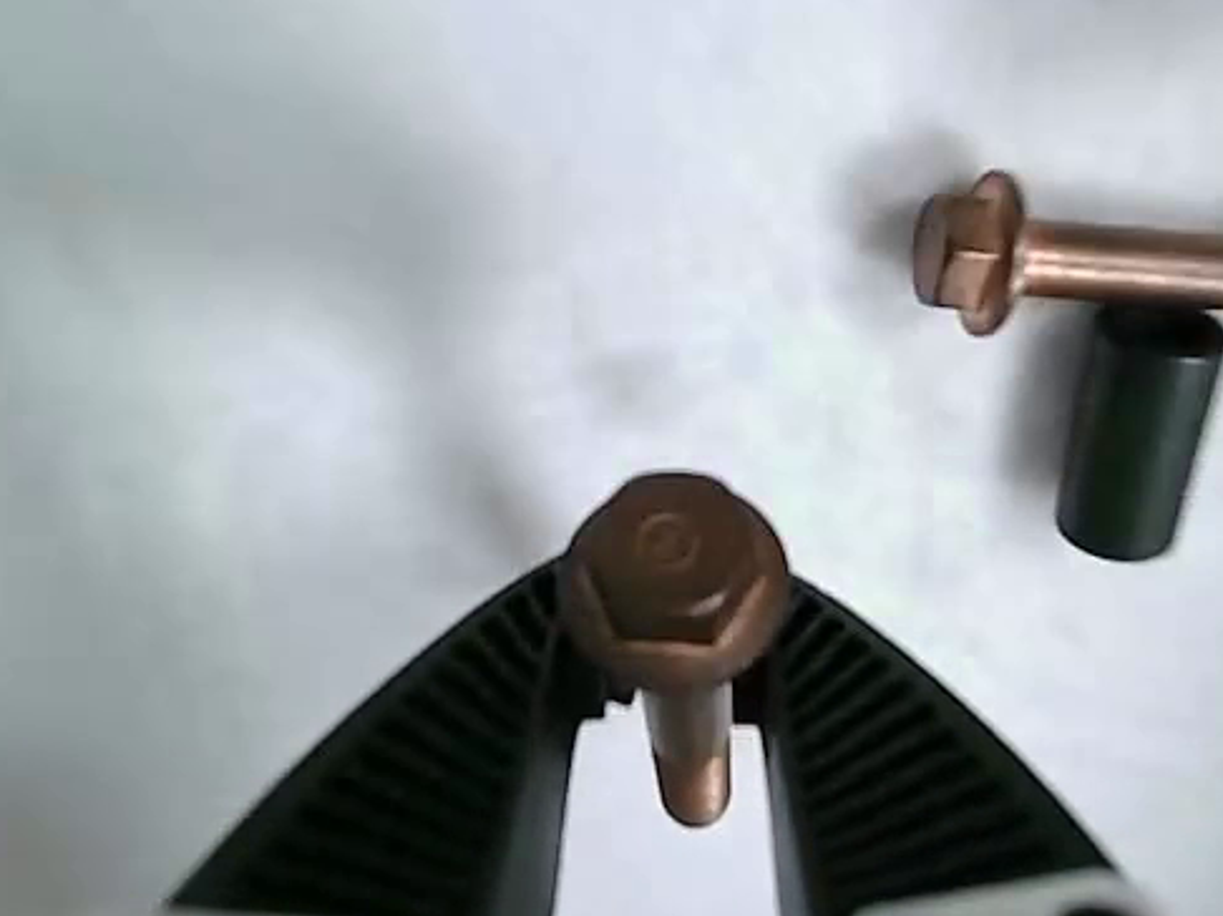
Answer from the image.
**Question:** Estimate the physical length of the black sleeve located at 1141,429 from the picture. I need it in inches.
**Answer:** 1.5 inches

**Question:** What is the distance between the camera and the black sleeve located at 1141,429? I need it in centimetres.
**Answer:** 15.4 centimetres

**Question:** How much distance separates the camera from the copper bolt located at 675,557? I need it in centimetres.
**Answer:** 10.4 centimetres

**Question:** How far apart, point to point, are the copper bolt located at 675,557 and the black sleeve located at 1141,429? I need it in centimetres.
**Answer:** 7.9 centimetres

